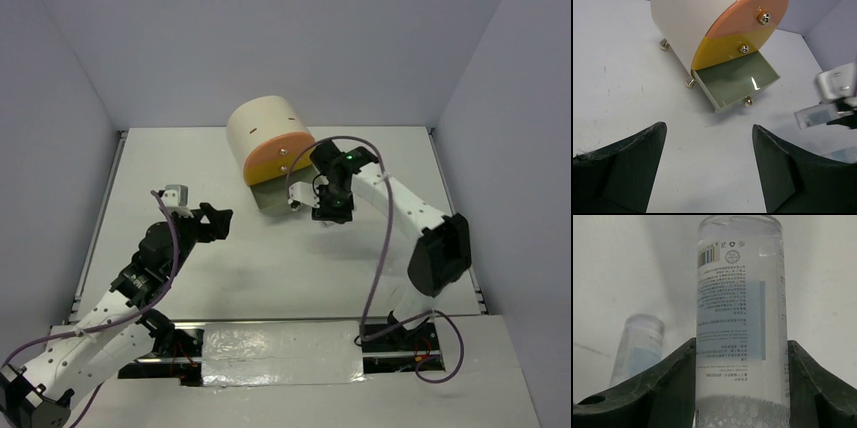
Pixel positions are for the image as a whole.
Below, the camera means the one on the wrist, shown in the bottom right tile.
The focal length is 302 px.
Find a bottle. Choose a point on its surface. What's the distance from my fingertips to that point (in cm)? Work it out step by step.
Where the fingertips would meet: at (743, 345), depth ≈ 14.9 cm
Bottle: at (737, 293), depth ≈ 11.8 cm
Ahead = object depth - fingertip depth = 11.8 - 14.9 = -3.1 cm
Right of the fingertips ≈ -0.1 cm
Down from the fingertips ≈ -2.4 cm
Total distance = √(ahead² + right² + down²) = √((-3.1)² + (-0.1)² + (-2.4)²) = 3.9 cm
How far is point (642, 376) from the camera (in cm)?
9.6
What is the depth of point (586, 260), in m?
0.254
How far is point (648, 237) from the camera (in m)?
0.245
